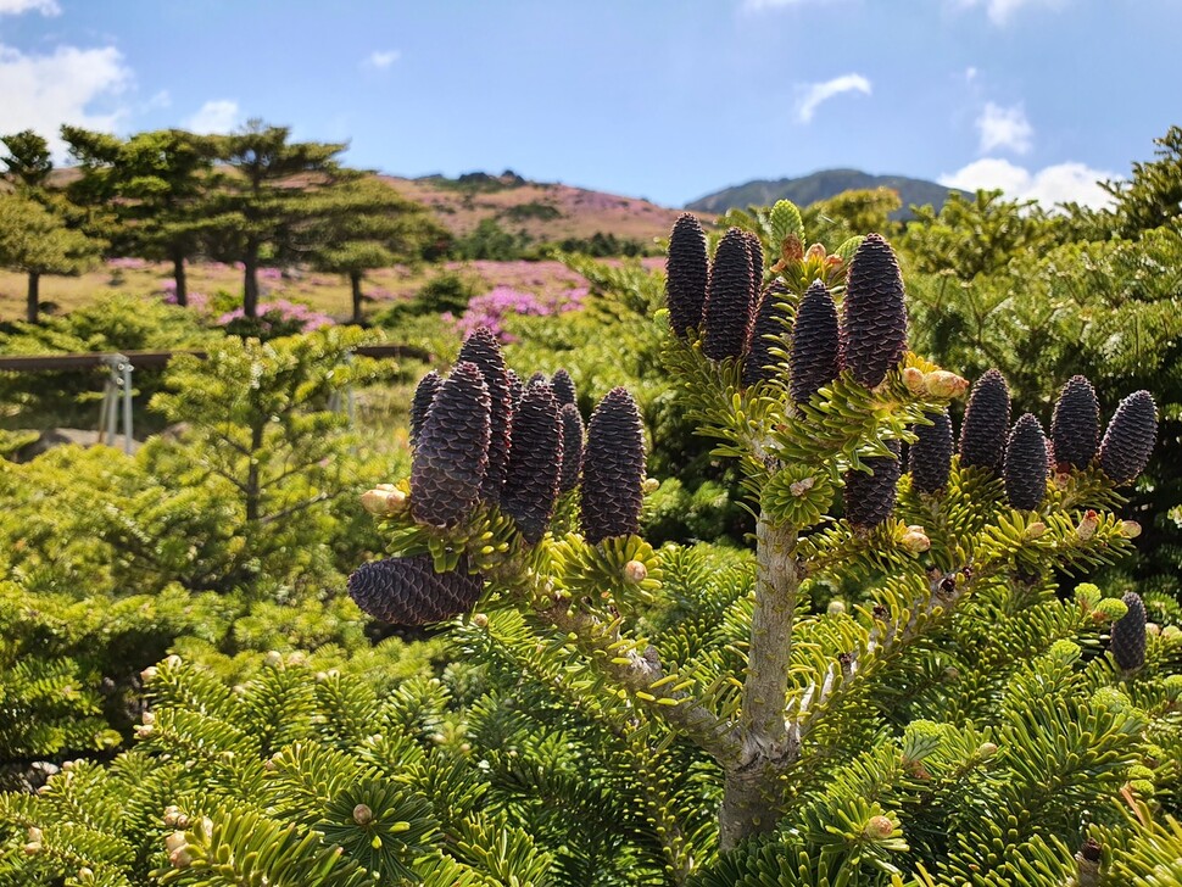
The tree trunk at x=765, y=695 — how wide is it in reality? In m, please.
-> 0.017 m
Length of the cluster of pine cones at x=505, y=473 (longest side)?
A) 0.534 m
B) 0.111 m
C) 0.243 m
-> B) 0.111 m
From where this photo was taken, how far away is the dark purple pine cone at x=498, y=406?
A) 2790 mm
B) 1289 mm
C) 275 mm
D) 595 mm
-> C) 275 mm
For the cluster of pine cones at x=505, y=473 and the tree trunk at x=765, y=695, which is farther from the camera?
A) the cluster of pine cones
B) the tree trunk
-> B) the tree trunk
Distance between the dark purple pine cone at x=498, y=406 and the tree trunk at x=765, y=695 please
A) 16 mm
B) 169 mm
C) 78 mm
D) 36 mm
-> B) 169 mm
